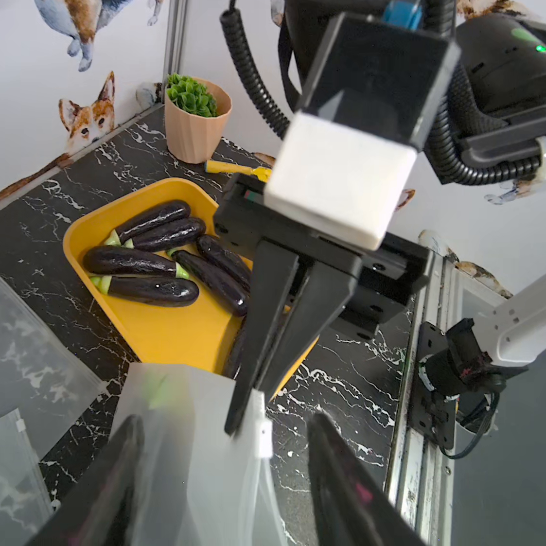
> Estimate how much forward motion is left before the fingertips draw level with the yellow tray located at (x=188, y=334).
roughly 32 centimetres
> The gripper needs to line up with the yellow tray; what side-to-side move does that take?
left: 6 centimetres
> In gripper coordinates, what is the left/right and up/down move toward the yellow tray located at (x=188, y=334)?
left: 6 centimetres and down: 24 centimetres
